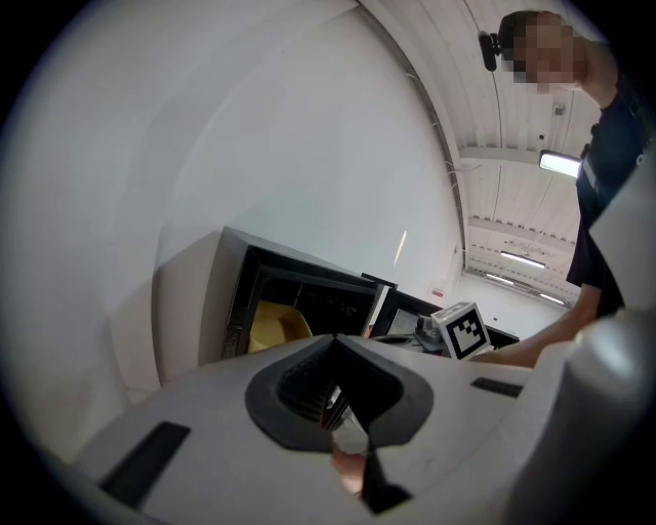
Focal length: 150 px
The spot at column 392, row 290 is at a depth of 385 mm.
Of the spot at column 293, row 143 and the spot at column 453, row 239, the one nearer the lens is the spot at column 293, row 143.
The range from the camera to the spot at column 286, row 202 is 541 mm.
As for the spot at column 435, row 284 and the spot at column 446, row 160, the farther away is the spot at column 435, row 284.
